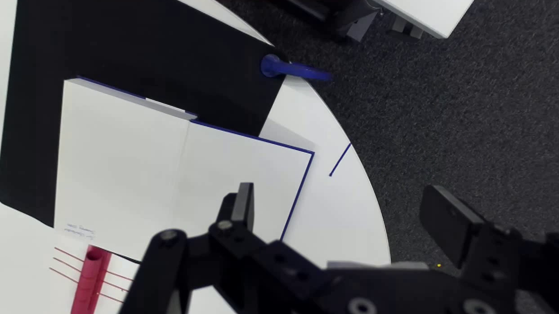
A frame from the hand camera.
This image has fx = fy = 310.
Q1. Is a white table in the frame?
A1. Yes

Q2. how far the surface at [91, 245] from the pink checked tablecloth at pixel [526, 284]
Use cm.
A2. Not visible

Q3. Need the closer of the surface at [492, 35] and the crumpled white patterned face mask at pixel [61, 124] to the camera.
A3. No crumpled white patterned face mask in this image

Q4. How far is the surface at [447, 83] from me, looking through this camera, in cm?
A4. 109.1

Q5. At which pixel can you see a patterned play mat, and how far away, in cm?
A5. No patterned play mat in view

